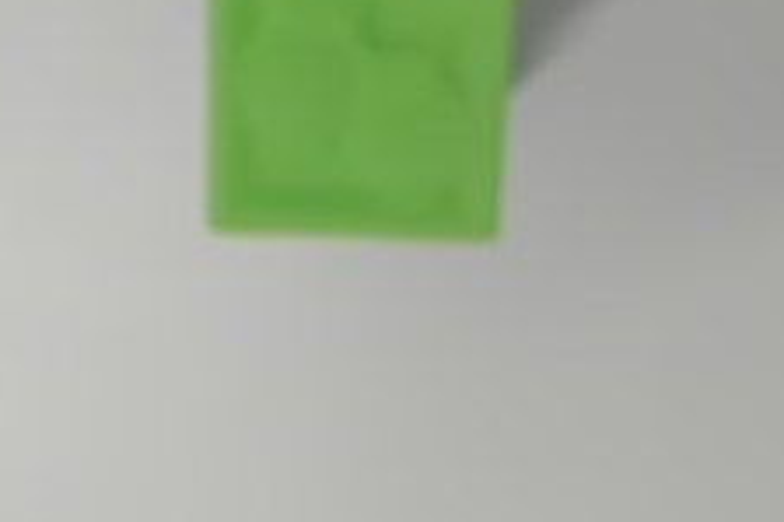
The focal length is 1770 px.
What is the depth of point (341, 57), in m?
0.318
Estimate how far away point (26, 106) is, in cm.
42.7
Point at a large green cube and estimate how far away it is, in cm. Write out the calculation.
Location: (362, 26)
Edge pixels: (211, 67), (508, 78)
Apparent span = √((508 - 211)² + (78 - 67)²) = 297 px
Actual span ≈ 5.3 cm
Distance = focal length · actual span / apparent span = 1770 · 5.3 / 297 = 31.6 cm
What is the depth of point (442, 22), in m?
0.316
